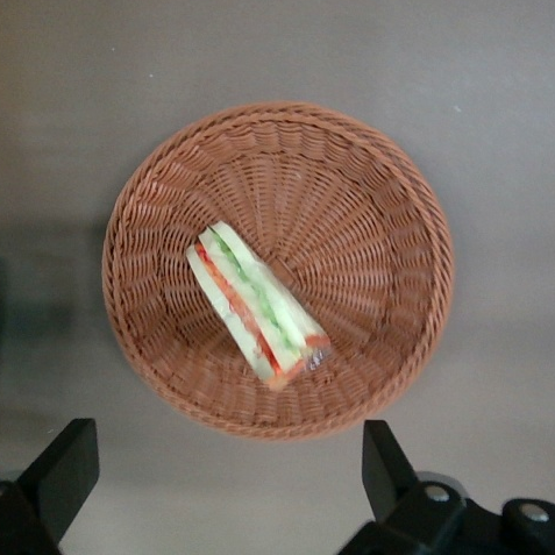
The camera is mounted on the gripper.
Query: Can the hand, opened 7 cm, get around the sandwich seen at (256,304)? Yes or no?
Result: Yes.
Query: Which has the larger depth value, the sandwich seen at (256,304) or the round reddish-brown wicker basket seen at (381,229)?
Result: round reddish-brown wicker basket
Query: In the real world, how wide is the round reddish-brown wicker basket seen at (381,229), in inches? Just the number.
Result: 11.5
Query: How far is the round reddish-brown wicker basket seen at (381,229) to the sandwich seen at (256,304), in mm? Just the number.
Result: 143
